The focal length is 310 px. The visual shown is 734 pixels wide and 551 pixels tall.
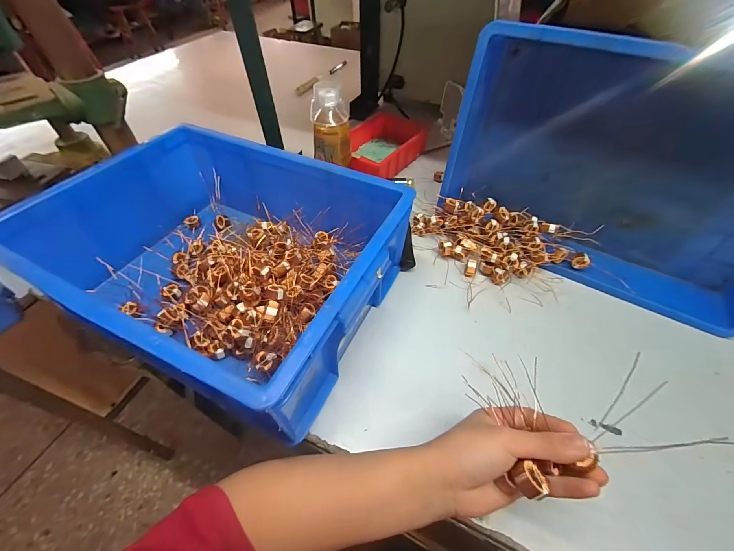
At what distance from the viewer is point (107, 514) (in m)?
0.866

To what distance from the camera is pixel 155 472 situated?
36.86 inches

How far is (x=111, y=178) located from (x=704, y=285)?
85.3 centimetres

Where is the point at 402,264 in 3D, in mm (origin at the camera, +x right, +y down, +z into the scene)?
(57, -17, 495)

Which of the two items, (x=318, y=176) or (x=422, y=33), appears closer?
(x=318, y=176)

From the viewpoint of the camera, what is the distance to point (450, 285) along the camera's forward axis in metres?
0.475

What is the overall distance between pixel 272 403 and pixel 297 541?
12.4cm

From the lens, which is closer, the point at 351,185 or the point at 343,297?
the point at 343,297

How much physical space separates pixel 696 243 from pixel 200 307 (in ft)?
2.219

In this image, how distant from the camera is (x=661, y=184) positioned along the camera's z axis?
0.471 m

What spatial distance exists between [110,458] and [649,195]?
1.452 m

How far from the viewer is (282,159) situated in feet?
1.489

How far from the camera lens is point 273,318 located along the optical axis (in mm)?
368

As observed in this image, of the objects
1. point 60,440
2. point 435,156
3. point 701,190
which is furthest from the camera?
point 60,440

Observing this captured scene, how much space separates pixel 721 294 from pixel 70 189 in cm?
86.4

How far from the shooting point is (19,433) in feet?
3.255

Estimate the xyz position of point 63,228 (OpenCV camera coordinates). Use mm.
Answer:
(-386, -60, 398)

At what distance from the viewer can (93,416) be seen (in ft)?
2.278

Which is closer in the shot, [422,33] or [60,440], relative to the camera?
[422,33]

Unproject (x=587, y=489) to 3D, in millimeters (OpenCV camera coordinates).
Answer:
(157, 153, 223)

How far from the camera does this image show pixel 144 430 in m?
1.012

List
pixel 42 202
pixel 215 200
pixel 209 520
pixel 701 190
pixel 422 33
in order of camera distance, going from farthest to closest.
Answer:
pixel 422 33
pixel 215 200
pixel 701 190
pixel 42 202
pixel 209 520

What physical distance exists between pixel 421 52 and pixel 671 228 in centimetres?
66.0
